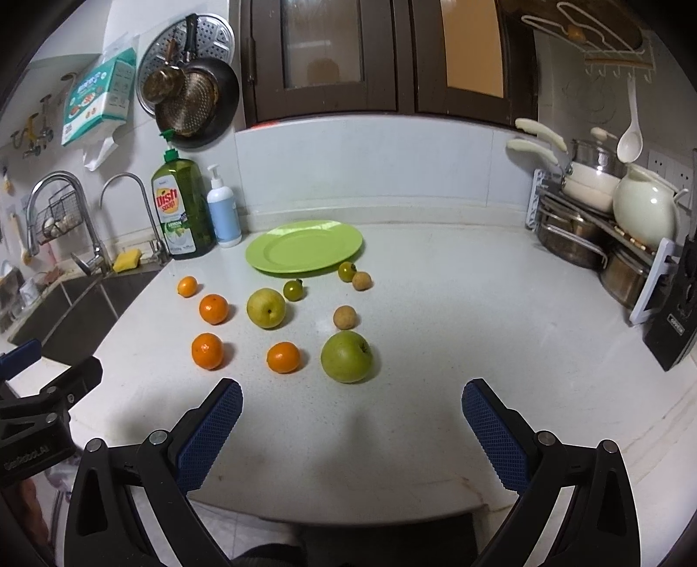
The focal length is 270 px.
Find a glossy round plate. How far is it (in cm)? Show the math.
Position in the image: (308, 244)
Edges: (245, 255), (362, 238)
Span in the image = sqrt((362 - 245)**2 + (255 - 238)**2) = 118 px
Actual span ~ 22.1 cm
Distance from the camera = focal length * actual span / span in the image = 270 * 22.1 / 118 = 50.6 cm
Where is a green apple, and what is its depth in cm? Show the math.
Position in the image: (347, 357)
Edges: (324, 345), (369, 368)
Span in the image = sqrt((369 - 324)**2 + (368 - 345)**2) = 51 px
Actual span ~ 4.8 cm
Distance from the camera = focal length * actual span / span in the image = 270 * 4.8 / 51 = 25.4 cm
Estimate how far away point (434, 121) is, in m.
0.47
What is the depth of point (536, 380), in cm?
24.0
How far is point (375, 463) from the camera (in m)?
0.19
